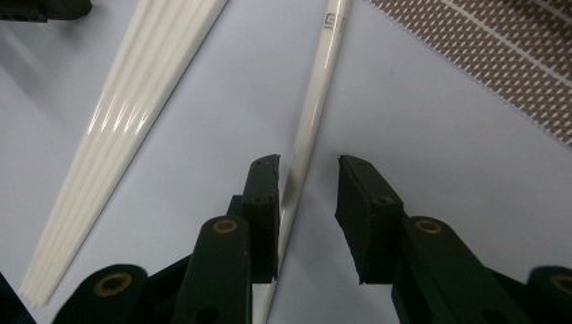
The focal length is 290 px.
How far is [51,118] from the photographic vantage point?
0.542 feet

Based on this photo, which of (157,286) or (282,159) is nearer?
(157,286)

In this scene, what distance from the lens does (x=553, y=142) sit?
0.284ft

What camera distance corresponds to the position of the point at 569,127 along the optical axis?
3.35 inches

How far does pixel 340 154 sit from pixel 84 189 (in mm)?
137

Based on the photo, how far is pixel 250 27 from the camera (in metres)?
0.118

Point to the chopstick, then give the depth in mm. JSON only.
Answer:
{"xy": [317, 101], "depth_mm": 110}

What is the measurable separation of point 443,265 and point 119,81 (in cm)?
14.8

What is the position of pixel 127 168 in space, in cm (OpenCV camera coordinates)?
(-8.0, 0.3, 14.8)

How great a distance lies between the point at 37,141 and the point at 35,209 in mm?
42

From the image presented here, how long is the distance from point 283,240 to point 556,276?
3.29 inches

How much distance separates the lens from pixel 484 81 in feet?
0.300

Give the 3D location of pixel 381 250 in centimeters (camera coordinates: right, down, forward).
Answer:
(2.3, 2.1, 7.0)

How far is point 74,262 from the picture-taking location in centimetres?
17.0

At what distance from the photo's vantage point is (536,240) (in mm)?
90

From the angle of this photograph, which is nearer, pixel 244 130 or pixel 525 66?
pixel 525 66

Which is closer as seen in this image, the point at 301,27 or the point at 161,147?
the point at 301,27

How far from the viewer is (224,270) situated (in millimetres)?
56
